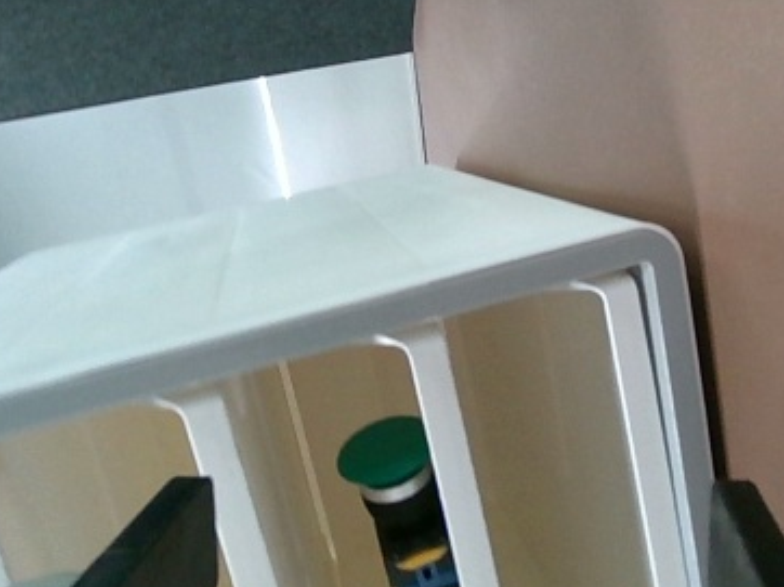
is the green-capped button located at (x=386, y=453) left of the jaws Yes
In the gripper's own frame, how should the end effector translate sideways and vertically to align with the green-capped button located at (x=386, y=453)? It's 3.8cm left and 4.3cm down.
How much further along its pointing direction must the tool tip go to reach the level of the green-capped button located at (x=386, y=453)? Around 14.7cm forward.
